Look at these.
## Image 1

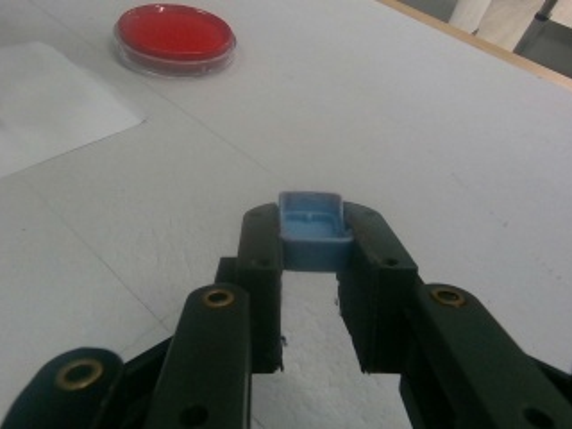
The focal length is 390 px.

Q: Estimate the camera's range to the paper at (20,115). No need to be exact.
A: Looks like 0.19 metres.
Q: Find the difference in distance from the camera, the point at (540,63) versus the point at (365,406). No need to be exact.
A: About 1.28 metres further away.
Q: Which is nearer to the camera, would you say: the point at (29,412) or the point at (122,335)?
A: Closer: the point at (29,412)
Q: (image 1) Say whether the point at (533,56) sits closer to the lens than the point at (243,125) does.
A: No.
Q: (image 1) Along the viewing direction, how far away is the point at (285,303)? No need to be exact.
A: 0.15 metres, roughly.
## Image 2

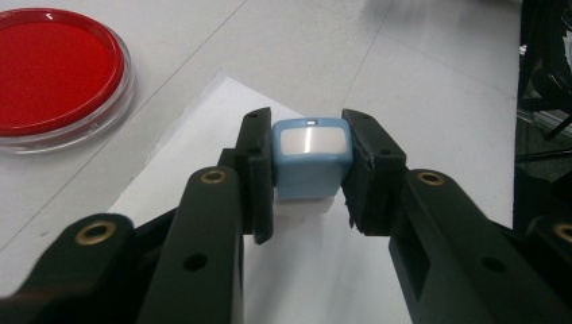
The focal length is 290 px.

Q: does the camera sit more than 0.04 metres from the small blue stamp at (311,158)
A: Yes.
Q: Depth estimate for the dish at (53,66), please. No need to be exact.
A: Around 0.13 metres.
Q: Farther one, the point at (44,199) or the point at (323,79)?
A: The more distant is the point at (323,79).
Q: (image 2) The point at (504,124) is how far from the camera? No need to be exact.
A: Estimated at 0.19 metres.
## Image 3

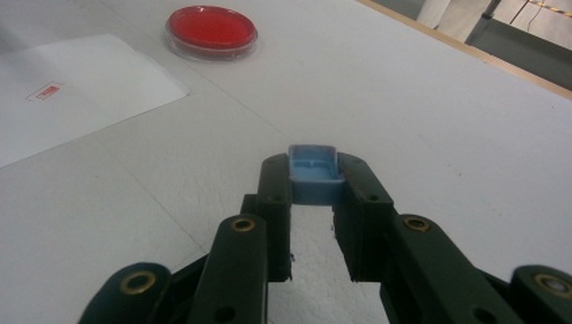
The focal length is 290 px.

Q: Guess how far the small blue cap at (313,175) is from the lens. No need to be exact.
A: Approximately 0.09 metres.
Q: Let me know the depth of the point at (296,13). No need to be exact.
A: It's 0.34 metres away.
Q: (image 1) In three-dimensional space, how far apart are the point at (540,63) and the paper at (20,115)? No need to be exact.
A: That's roughly 1.68 metres.
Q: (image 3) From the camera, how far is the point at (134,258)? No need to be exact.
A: I'd say 0.13 metres.
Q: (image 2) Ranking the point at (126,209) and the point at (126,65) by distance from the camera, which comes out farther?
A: The point at (126,65) is further.
